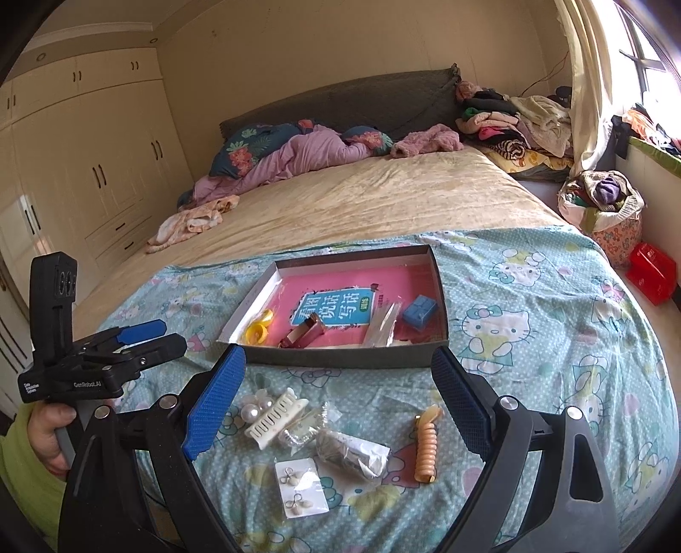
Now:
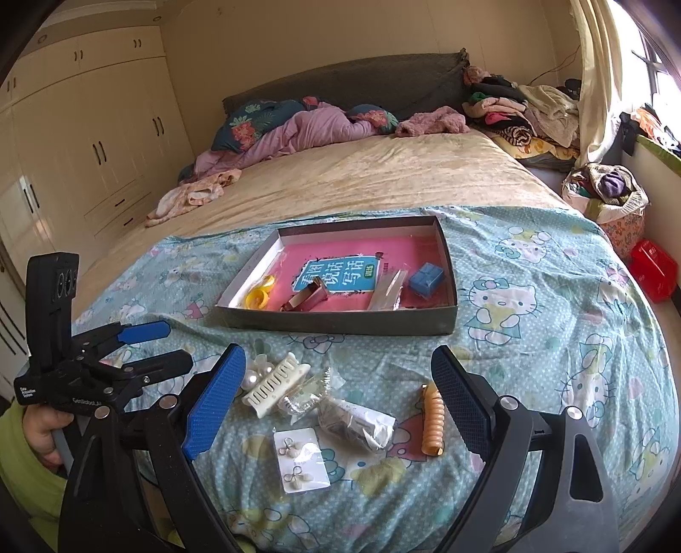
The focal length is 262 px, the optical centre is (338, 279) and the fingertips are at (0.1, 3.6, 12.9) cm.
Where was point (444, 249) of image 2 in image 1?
[438, 279]
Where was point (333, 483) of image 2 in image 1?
[332, 509]
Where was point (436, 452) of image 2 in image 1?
[428, 479]
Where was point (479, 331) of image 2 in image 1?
[471, 361]
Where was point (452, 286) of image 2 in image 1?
[445, 318]
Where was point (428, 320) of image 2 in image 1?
[421, 352]
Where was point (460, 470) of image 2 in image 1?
[452, 495]
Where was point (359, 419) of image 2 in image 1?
[355, 450]
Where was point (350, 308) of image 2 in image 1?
[346, 342]
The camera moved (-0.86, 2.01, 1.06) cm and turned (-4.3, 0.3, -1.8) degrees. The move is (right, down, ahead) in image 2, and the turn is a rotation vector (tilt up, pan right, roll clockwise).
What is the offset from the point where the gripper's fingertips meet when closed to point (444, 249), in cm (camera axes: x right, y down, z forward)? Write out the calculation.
Match in image 1: (438, 279)
Lens distortion: too large to triangulate
Depth by eye ≈ 34.1 cm
Right of the camera ≈ 14.8 cm
Down from the camera ≈ -4.2 cm
From the fingertips = (right, down, depth) - fingertips = (14.8, -4.2, 34.1) - (0.1, 3.6, 12.9) = (14.7, -7.8, 21.2) cm
Would closing now pinch that exact spot? no
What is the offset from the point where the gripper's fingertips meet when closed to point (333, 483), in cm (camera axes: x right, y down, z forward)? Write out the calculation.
Match in image 1: (332, 509)
Lens distortion: too large to triangulate
Depth by eye ≈ 17.2 cm
Right of the camera ≈ -0.4 cm
Down from the camera ≈ 17.4 cm
From the fingertips = (right, down, depth) - fingertips = (-0.4, 17.4, 17.2) - (0.1, 3.6, 12.9) = (-0.5, 13.8, 4.3) cm
Would closing now pinch that exact spot? no
